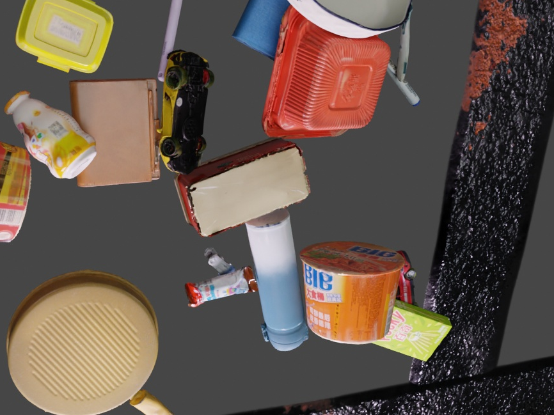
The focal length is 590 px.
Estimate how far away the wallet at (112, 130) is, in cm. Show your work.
Endpoints: (115, 79), (115, 185)
Physical size ≈ 13.1 cm
Size in pixels = 185 - 79 = 106 px
Depth = focal length * physical size / size in pixels = 590 * 13.1 / 106 = 72.9 cm
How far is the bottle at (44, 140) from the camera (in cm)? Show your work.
Endpoints: (13, 96), (85, 169)
Physical size ≈ 11.8 cm
Size in pixels = sqrt((85 - 13)^2 + (169 - 96)^2) = 103 px
Depth = focal length * physical size / size in pixels = 590 * 11.8 / 103 = 67.6 cm
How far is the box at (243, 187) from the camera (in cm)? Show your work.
Endpoints: (182, 209), (304, 162)
Physical size ≈ 17.7 cm
Size in pixels = sqrt((304 - 182)^2 + (209 - 162)^2) = 131 px
Depth = focal length * physical size / size in pixels = 590 * 17.7 / 131 = 79.7 cm
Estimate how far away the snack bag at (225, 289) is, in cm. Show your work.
Endpoints: (186, 295), (255, 277)
Physical size ≈ 10.1 cm
Size in pixels = sqrt((255 - 186)^2 + (295 - 277)^2) = 71 px
Depth = focal length * physical size / size in pixels = 590 * 10.1 / 71 = 83.9 cm
